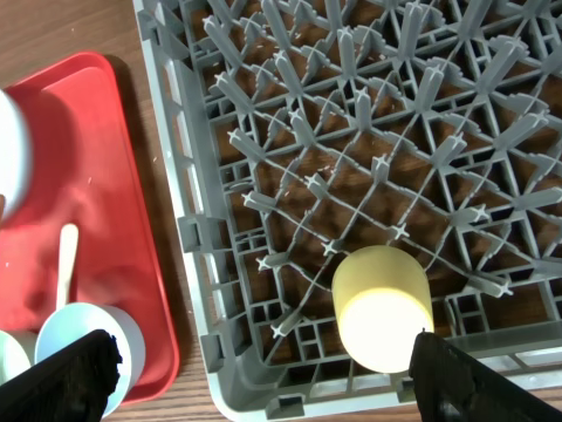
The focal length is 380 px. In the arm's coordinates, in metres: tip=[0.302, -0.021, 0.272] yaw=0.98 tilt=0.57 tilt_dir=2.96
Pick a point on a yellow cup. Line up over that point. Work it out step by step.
Yellow cup: at (381, 286)
Spot straight below the gripper: (334, 272)
Error right in the image ≈ 0.035 m
Error up in the image ≈ 0.001 m
Image right, in the arm's axes = (cos(yaw), sin(yaw)) = (cos(0.98), sin(0.98)) = (0.557, 0.830)
Image up, in the arm's axes = (-sin(yaw), cos(yaw)) = (-0.830, 0.557)
Move = error right * image right + error up * image up = 0.035 * (0.557, 0.830) + 0.001 * (-0.830, 0.557) = (0.019, 0.030) m
New position = tip + move = (0.302, -0.021) + (0.019, 0.030) = (0.321, 0.009) m
Length of the move = sqrt(0.019^2 + 0.030^2) = 0.036 m
Lined up before moving (within 0.02 m)? 0.036 >= 0.02, so no
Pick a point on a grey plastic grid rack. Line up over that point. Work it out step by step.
Grey plastic grid rack: at (418, 127)
Spot straight below the gripper: (334, 272)
Error right in the image ≈ 0.078 m
Error up in the image ≈ 0.134 m
Image right, in the arm's axes = (cos(yaw), sin(yaw)) = (cos(0.98), sin(0.98)) = (0.557, 0.830)
Image up, in the arm's axes = (-sin(yaw), cos(yaw)) = (-0.830, 0.557)
Move = error right * image right + error up * image up = 0.078 * (0.557, 0.830) + 0.134 * (-0.830, 0.557) = (-0.068, 0.139) m
New position = tip + move = (0.302, -0.021) + (-0.068, 0.139) = (0.234, 0.118) m
Length of the move = sqrt((-0.068)^2 + 0.139^2) = 0.155 m
Lined up before moving (within 0.02 m)? 0.155 >= 0.02, so no
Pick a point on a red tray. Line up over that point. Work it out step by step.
Red tray: at (84, 191)
Spot straight below the gripper: (334, 272)
Error right in the image ≈ -0.294 m
Error up in the image ≈ 0.088 m
Image right, in the arm's axes = (cos(yaw), sin(yaw)) = (cos(0.98), sin(0.98)) = (0.557, 0.830)
Image up, in the arm's axes = (-sin(yaw), cos(yaw)) = (-0.830, 0.557)
Move = error right * image right + error up * image up = -0.294 * (0.557, 0.830) + 0.088 * (-0.830, 0.557) = (-0.237, -0.195) m
New position = tip + move = (0.302, -0.021) + (-0.237, -0.195) = (0.065, -0.216) m
Length of the move = sqrt((-0.237)^2 + (-0.195)^2) = 0.307 m
Lined up before moving (within 0.02 m)? 0.307 >= 0.02, so no
